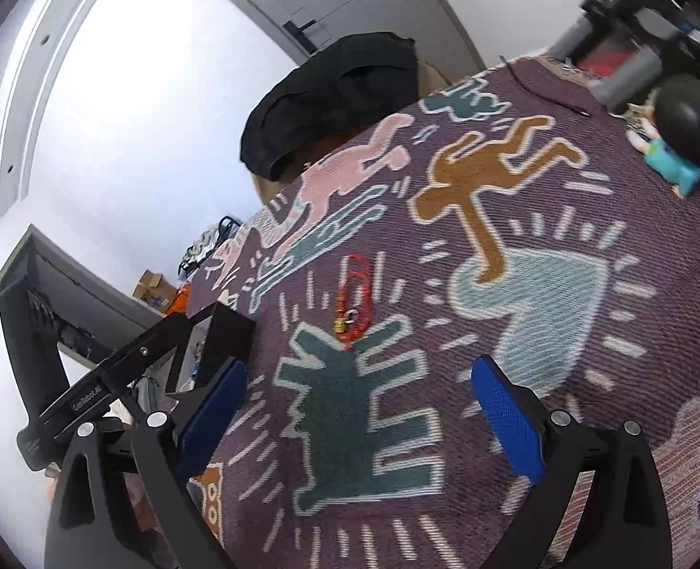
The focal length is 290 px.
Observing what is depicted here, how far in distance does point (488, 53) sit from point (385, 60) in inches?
45.65

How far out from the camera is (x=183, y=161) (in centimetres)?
155.2

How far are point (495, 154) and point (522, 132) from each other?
0.046 metres

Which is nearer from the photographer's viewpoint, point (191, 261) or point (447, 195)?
point (447, 195)

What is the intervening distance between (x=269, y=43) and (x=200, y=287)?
54.16 inches

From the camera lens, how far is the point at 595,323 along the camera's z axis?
123 mm

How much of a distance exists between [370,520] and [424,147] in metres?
0.377

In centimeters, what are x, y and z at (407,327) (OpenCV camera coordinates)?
(4.3, 3.2, 21.3)

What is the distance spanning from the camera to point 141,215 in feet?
5.826

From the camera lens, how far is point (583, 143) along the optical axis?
17.5 centimetres

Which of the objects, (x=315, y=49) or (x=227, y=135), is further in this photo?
(x=227, y=135)

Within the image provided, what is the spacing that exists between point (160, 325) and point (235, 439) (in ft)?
0.604

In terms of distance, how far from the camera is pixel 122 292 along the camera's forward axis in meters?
2.264

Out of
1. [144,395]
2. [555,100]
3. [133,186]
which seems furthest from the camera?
[133,186]

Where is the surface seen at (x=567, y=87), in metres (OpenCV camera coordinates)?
(0.255, -0.232, 0.210)

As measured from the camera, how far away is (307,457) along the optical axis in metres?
0.203

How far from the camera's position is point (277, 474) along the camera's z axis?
0.210 m

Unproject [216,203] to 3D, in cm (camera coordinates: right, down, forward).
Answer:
(-93.3, -55.6, 182.6)

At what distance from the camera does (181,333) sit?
0.162 m

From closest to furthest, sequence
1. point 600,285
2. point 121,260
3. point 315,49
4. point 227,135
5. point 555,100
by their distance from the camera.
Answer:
point 600,285, point 555,100, point 315,49, point 227,135, point 121,260

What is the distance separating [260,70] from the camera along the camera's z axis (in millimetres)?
1216

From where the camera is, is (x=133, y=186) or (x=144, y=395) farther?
(x=133, y=186)

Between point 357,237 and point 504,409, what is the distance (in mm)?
251
